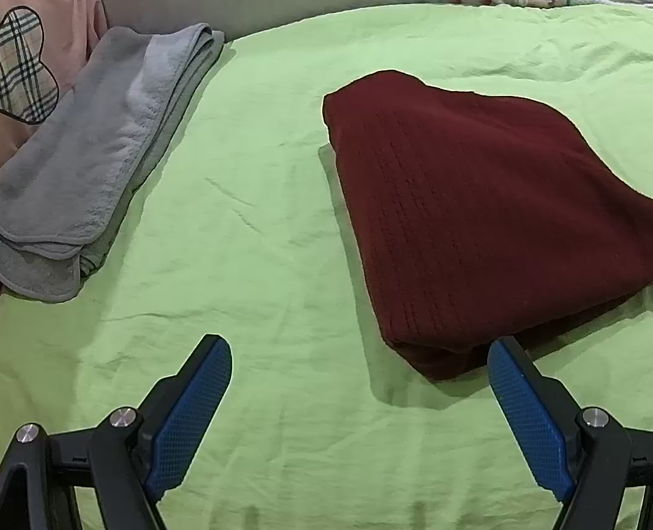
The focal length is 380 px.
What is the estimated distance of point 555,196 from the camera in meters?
0.243

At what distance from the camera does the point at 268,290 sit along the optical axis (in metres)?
0.318

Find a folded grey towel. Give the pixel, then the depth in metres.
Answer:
(84, 169), 0.387 metres

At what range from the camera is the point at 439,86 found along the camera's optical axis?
39.9cm

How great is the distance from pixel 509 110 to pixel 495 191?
0.466 feet

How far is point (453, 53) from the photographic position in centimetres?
43.0

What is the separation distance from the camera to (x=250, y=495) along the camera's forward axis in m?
0.225

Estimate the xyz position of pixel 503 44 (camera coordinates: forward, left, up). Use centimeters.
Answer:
(42.9, -24.7, 31.3)

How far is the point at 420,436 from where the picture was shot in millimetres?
222

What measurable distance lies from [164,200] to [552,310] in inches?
16.13

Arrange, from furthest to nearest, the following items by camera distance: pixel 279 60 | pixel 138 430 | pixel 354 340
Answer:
1. pixel 279 60
2. pixel 354 340
3. pixel 138 430

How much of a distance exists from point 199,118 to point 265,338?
1.176ft

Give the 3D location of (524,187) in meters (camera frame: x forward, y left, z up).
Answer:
(0.248, -0.145, 0.056)

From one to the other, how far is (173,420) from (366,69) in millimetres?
488

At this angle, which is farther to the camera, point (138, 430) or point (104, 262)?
point (104, 262)

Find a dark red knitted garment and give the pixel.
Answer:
(489,218)

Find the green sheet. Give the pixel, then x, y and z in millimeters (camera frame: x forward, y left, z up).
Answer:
(257, 255), at (342, 63, 8)

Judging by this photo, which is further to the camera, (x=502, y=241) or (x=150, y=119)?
(x=150, y=119)

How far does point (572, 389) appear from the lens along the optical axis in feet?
0.670

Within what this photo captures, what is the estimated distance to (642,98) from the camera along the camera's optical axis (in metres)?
0.322
